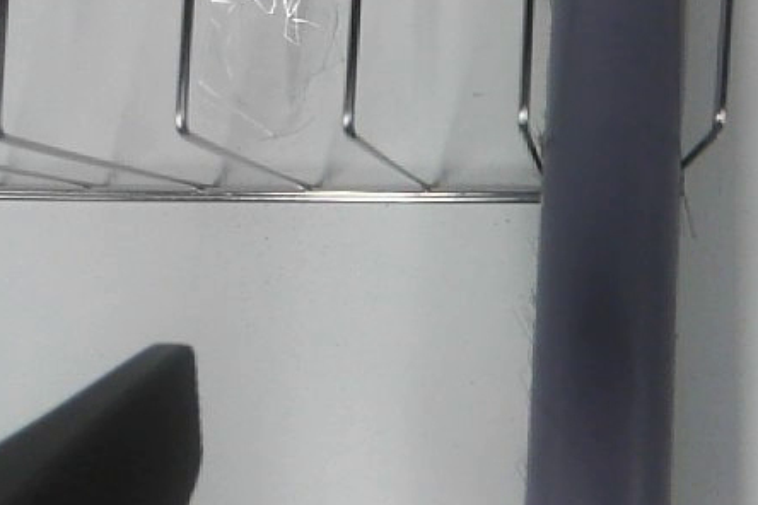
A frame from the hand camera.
How much more must the gripper move forward for its fingers to be level with the brush handle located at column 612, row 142? Tell me briefly. Answer: Roughly 2.2 inches ahead of the tips.
Is the gripper currently to the right of the brush handle, so that it must move left? Reply YES or NO. Answer: NO
In the camera on the hand, the brush handle is how much up or down from the gripper center line? Answer in a sentence. Answer: That's 0.8 inches up, gripper frame.
